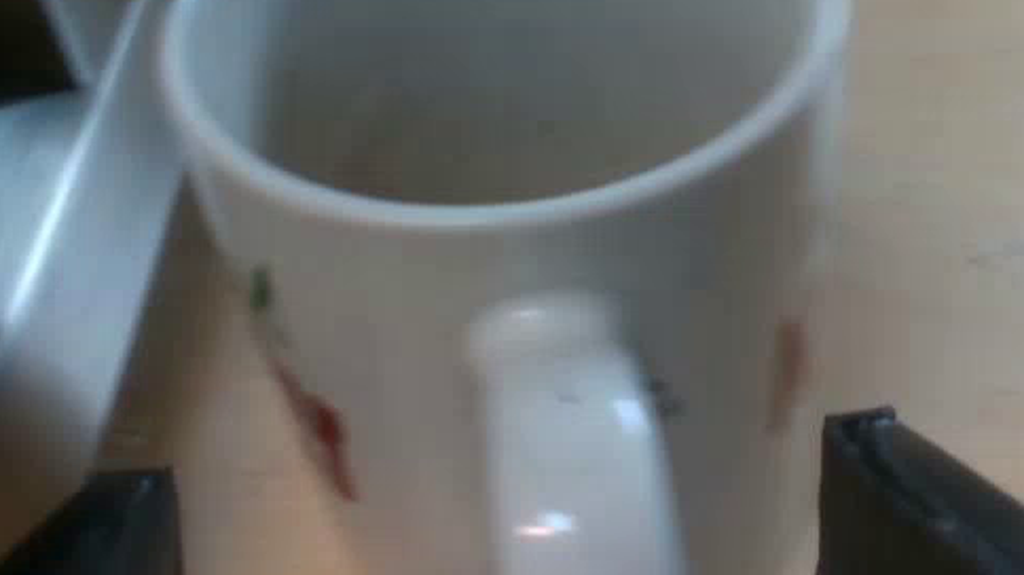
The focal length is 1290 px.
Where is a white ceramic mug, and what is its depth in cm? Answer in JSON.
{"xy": [500, 85], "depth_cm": 20.5}
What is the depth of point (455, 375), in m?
0.146
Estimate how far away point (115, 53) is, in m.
0.231
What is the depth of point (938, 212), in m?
0.255
